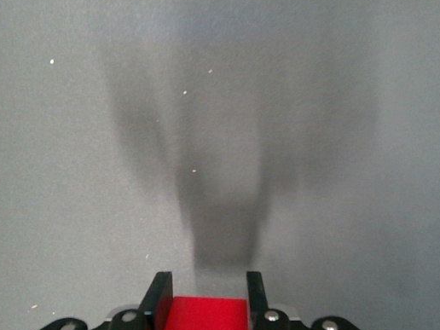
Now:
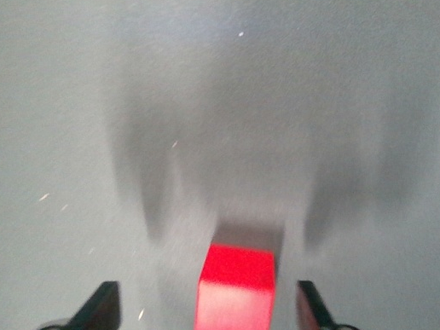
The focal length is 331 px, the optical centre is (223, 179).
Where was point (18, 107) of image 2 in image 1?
[5, 236]
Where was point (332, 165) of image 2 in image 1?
[277, 262]
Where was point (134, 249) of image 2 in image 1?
out of view
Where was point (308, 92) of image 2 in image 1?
[252, 209]
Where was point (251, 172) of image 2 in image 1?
[212, 272]
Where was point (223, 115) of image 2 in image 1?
[185, 231]
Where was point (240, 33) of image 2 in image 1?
[193, 169]
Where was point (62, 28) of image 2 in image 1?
[42, 172]
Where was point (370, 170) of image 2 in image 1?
[307, 263]
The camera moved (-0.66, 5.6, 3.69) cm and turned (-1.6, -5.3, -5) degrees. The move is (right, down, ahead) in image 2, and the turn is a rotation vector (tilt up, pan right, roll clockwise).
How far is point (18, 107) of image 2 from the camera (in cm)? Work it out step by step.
Match in image 1: (5, 236)
Lens distortion: small
Without the rotation = (5, 236) rotated by (1.6, 5.3, 5) degrees = (44, 207)
Parallax in y = 207 − 107 = 100 px
Pixels from centre = 207 − 179 = 28 px
Depth = (focal length × move down − pixels from centre × move ahead) ÷ parallax = (331 × 5.6 − 28 × 3.69) ÷ 100 = (1853.6 − 103.32) ÷ 100 = 1750.28 ÷ 100 = 17.5 cm
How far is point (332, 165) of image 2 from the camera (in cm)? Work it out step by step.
Match in image 1: (277, 262)
Lens distortion: small
Without the rotation = (277, 262) rotated by (1.6, 5.3, 5) degrees = (301, 259)
Parallax in y = 259 − 165 = 94 px
Pixels from centre = 259 − 179 = 80 px
Depth = (focal length × move down − pixels from centre × move ahead) ÷ parallax = (331 × 5.6 − 80 × 3.69) ÷ 94 = (1853.6 − 295.2) ÷ 94 = 1558.4 ÷ 94 = 16.6 cm
